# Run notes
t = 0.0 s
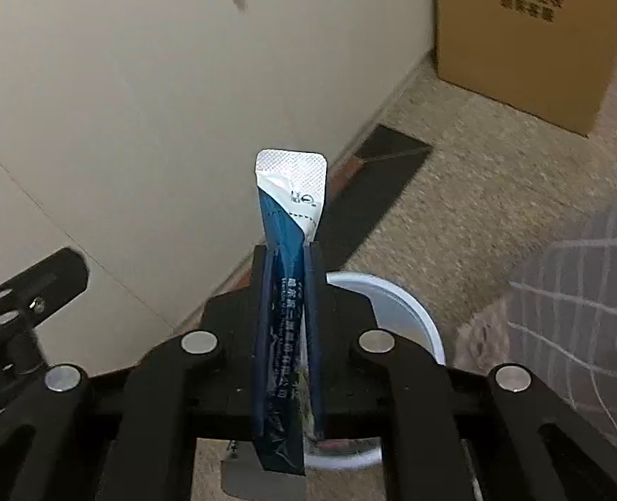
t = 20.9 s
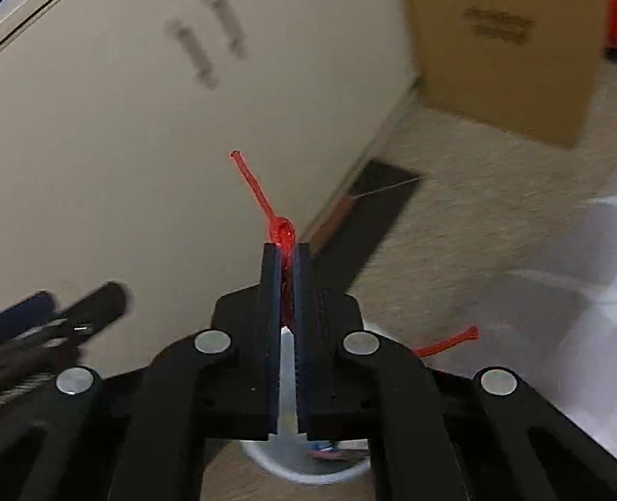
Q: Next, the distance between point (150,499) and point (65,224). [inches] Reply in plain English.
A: Best guess: 21.6 inches.
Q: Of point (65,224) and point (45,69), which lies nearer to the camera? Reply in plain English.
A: I'd say point (45,69).
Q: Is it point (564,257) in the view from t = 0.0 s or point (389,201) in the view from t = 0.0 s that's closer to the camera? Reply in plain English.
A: Point (564,257) in the view from t = 0.0 s is closer.
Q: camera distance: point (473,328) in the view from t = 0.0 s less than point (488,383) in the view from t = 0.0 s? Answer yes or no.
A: no
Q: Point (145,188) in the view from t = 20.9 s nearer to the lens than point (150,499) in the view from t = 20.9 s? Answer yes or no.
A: no
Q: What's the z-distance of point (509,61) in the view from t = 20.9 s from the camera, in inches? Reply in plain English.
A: Looks like 32.7 inches.
